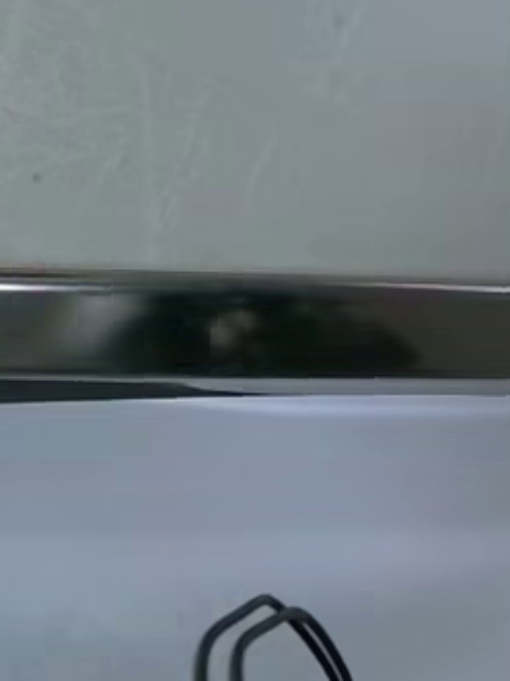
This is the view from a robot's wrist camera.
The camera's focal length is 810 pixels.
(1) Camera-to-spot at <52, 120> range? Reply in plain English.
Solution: Its depth is about 117 millimeters.
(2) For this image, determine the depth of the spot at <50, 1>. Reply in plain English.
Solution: It's roughly 113 millimeters from the lens.
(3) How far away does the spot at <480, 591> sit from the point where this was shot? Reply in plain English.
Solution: That's 137 millimeters.
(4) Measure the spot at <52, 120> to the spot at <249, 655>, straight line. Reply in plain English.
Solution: About 91 millimeters.
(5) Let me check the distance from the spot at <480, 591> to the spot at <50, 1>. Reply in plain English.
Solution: Roughly 113 millimeters.
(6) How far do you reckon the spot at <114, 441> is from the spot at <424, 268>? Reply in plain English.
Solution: Straight line: 54 millimeters.
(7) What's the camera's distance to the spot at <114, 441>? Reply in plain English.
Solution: Roughly 125 millimeters.
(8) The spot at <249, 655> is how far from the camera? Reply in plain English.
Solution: Close to 136 millimeters.
